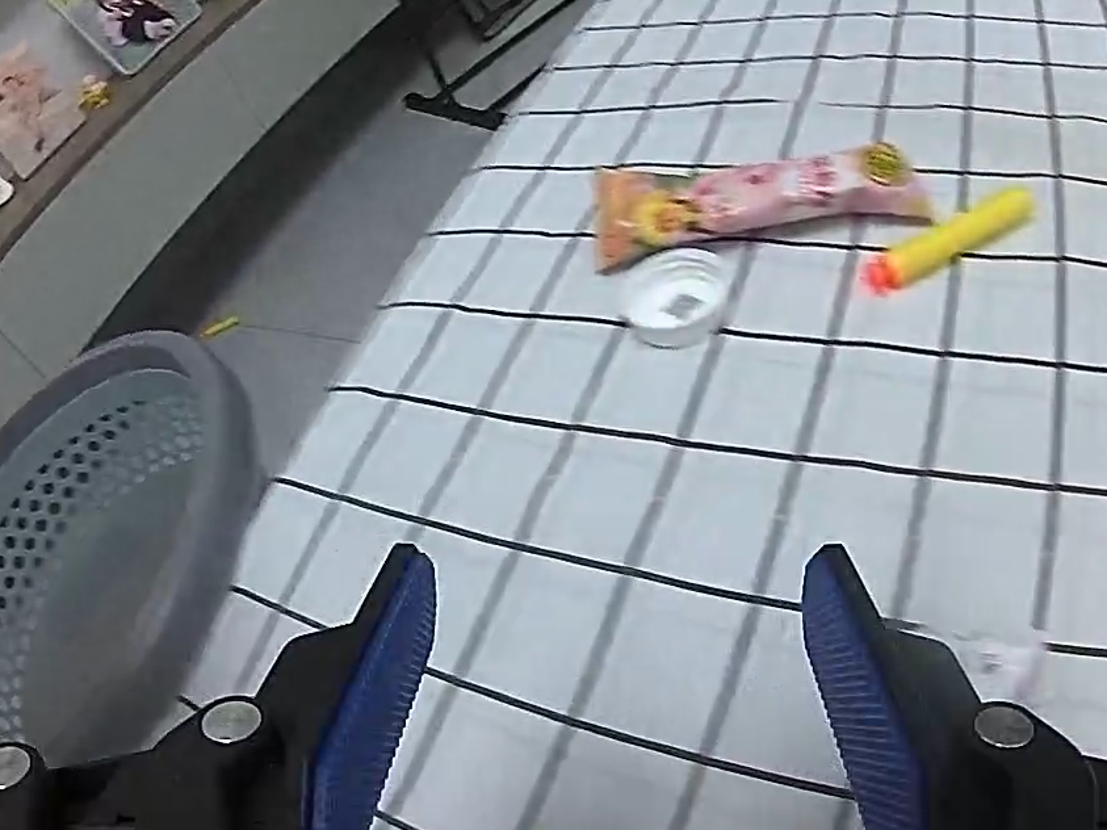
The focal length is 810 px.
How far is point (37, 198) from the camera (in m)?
0.881
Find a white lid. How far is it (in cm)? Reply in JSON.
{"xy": [676, 301], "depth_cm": 29.7}
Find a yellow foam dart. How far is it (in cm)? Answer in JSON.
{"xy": [950, 238], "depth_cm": 26.6}
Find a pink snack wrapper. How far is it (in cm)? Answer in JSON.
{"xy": [759, 196], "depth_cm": 29.0}
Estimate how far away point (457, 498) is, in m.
0.269
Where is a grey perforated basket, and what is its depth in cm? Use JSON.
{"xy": [89, 537], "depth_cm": 42.8}
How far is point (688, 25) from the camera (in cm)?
44.2
